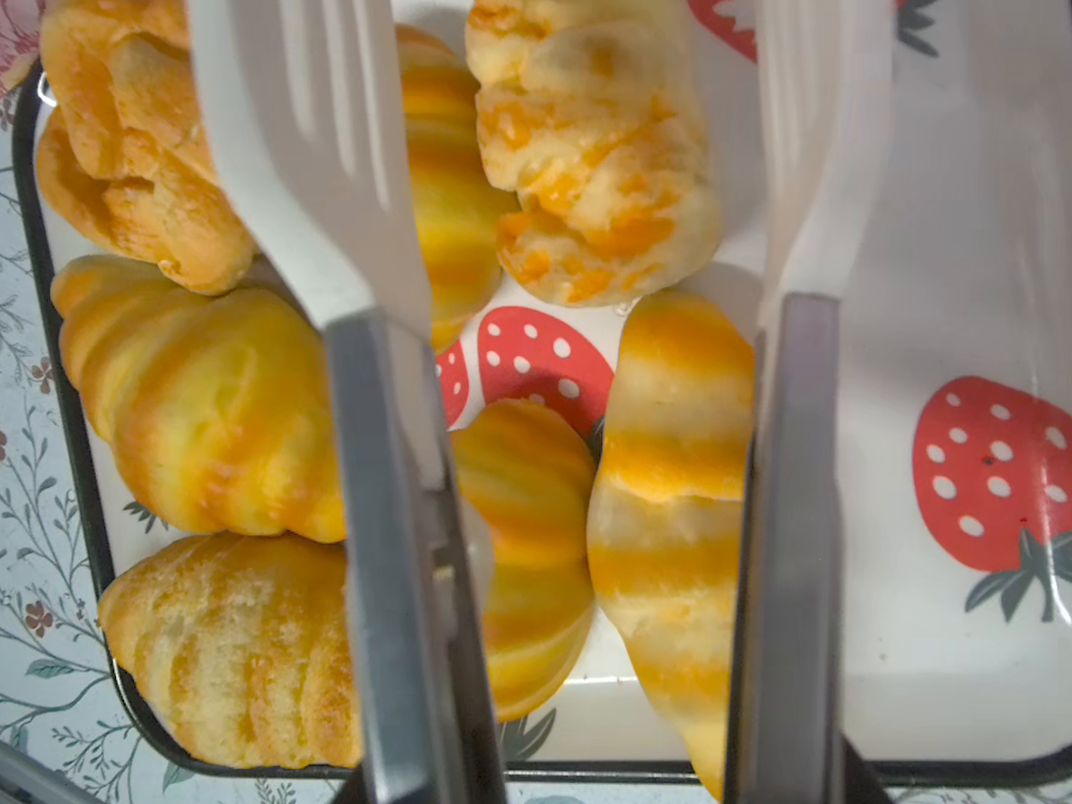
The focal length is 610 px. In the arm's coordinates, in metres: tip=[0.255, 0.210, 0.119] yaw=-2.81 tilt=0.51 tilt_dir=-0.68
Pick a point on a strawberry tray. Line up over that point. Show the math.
Strawberry tray: at (1004, 247)
Going straight down, the gripper lands at: (676, 560)
Gap right in the picture ≈ 0.082 m
Gap up in the picture ≈ 0.073 m
Picture right, in the arm's axes = (cos(yaw), sin(yaw)) = (cos(-2.81), sin(-2.81)) = (-0.946, -0.326)
Picture up, in the arm's axes = (-sin(yaw), cos(yaw)) = (0.326, -0.946)
Move = gap right * picture right + gap up * picture up = 0.082 * (-0.946, -0.326) + 0.073 * (0.326, -0.946) = (-0.054, -0.096) m
Goal = tip + move = (0.255, 0.210) + (-0.054, -0.096) = (0.201, 0.114) m
Length of the move = sqrt((-0.054)^2 + (-0.096)^2) = 0.110 m
Lined up already (within 0.02 m)? 0.110 >= 0.02, so no
